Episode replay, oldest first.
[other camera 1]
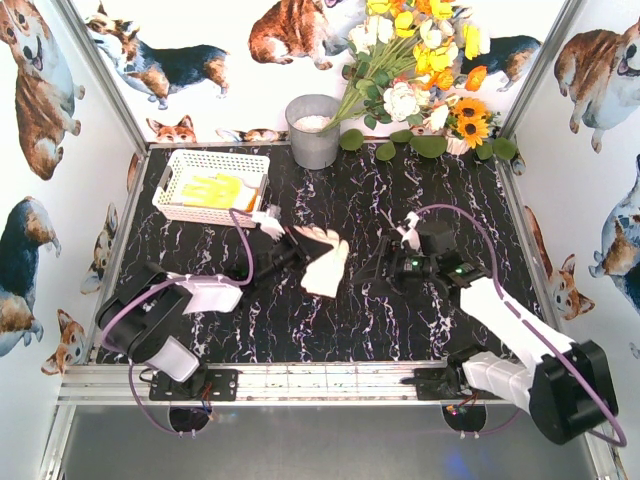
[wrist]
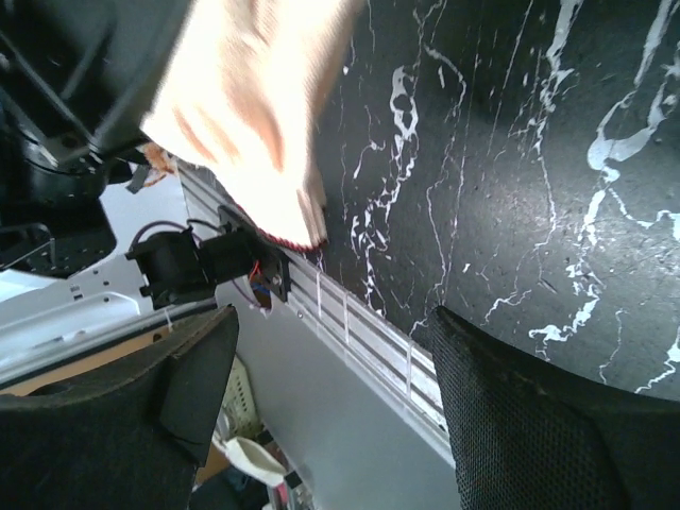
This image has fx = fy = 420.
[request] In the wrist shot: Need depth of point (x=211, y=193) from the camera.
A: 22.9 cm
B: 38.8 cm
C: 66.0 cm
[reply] C: 66.0 cm
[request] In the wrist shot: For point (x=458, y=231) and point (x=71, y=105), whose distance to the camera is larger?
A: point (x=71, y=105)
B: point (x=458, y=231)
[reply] B: point (x=458, y=231)
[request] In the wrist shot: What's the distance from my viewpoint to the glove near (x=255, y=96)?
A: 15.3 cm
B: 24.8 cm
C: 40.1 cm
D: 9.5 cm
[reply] A: 15.3 cm
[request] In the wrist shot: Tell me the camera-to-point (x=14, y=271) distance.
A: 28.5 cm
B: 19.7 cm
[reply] A: 28.5 cm
